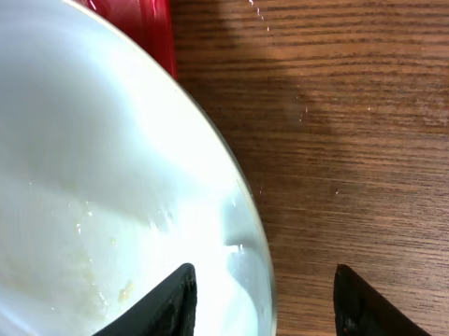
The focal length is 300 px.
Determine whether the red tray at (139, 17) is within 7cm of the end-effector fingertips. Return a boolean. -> false
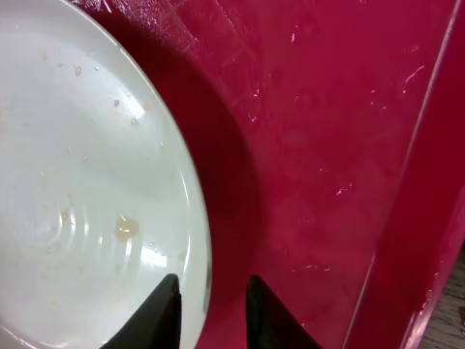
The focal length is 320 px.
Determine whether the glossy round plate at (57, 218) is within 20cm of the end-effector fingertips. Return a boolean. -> true
